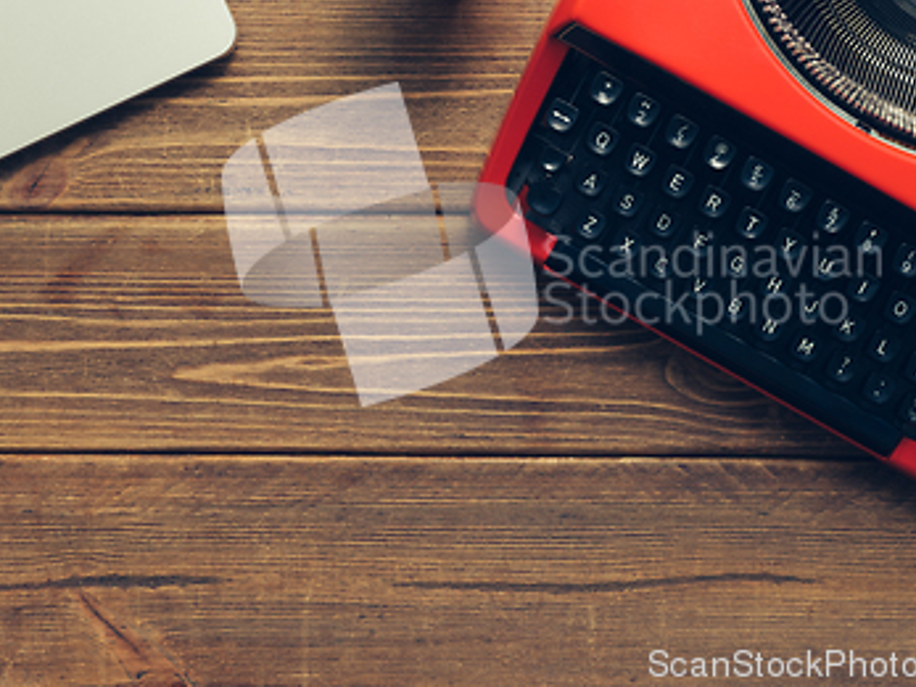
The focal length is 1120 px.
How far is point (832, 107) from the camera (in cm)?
45.1
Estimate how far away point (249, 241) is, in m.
0.519
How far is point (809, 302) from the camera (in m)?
0.487
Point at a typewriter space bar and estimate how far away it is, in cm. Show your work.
Pixel: (735, 355)
Edge pixels: (553, 254), (896, 445)
Apparent span = √((896 − 553)² + (445 − 254)²) = 393 px
True span ≈ 17.0 cm
Distance = focal length × true span / apparent span = 1120 × 17.0 / 393 = 48.4 cm
